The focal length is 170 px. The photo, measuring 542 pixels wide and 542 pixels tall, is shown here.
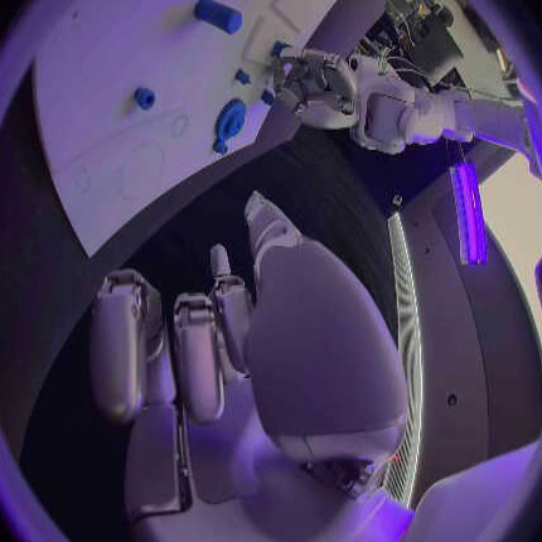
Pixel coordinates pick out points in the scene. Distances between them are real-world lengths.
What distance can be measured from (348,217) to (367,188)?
120.2 centimetres

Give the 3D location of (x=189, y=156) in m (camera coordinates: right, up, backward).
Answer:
(-0.120, 0.137, -0.216)

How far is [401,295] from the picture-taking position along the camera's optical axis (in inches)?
57.41

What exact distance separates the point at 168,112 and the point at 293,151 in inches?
58.55

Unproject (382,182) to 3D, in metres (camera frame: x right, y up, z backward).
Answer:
(1.693, 1.092, -2.141)

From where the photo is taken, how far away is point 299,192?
1.212 metres

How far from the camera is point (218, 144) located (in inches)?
9.64

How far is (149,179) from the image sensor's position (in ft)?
0.553

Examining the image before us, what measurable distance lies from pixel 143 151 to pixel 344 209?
168.6 centimetres

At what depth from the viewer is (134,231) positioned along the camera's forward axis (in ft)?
0.682

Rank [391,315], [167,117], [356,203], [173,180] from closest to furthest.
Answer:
[167,117] < [173,180] < [391,315] < [356,203]

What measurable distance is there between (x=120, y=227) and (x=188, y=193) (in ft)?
0.513

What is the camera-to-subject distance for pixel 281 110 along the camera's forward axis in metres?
0.389

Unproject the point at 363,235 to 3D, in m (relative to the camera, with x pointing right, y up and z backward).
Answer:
(0.952, 0.301, -1.591)

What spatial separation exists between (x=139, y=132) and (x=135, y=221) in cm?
12.2

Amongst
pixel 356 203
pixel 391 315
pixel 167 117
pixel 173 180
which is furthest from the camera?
pixel 356 203

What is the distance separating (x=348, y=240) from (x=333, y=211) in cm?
24.1

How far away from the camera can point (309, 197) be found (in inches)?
49.95

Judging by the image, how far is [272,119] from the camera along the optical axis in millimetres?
389

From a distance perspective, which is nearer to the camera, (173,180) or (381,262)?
(173,180)

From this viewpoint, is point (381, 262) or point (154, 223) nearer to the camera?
point (154, 223)

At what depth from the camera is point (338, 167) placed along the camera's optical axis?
6.196ft

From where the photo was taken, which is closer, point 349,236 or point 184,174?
point 184,174
